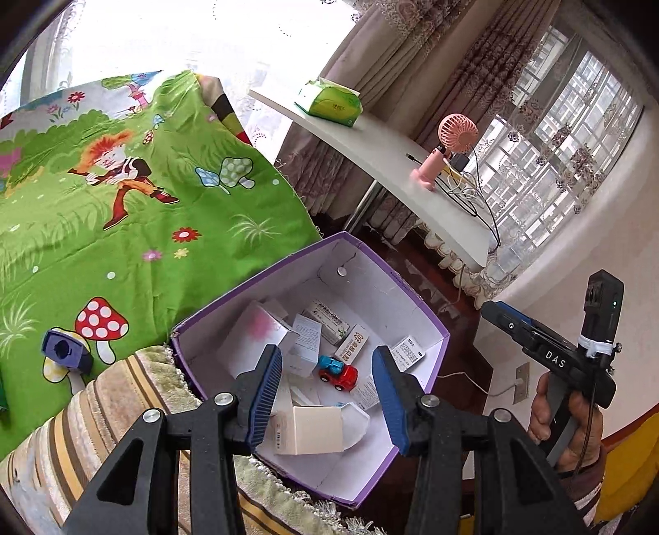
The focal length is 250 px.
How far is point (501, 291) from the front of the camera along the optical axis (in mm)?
1341

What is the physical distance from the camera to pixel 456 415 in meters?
0.067

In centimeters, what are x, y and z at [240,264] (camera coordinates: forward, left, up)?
(28.5, 9.8, 2.4)

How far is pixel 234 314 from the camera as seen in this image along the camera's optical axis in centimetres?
28.5

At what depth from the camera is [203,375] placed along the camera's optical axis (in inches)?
11.20

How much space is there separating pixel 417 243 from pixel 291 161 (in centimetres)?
103.9

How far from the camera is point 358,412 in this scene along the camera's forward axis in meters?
0.288

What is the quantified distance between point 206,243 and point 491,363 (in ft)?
5.293

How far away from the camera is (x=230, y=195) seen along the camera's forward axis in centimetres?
33.3

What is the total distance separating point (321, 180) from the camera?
112.3 centimetres

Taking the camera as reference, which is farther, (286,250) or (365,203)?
(365,203)

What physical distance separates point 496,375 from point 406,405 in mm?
1526

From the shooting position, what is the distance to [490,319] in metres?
0.207

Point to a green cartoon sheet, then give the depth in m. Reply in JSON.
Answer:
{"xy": [136, 231], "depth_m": 0.245}

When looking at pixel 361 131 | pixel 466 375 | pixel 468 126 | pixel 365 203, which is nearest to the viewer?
pixel 468 126

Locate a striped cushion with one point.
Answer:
[82,424]

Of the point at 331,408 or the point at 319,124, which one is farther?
the point at 319,124

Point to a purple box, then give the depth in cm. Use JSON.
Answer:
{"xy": [416, 317], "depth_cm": 39.4}

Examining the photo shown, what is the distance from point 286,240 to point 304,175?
2.701 feet

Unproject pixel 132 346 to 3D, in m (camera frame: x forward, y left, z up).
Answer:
(0.179, 0.177, -0.056)
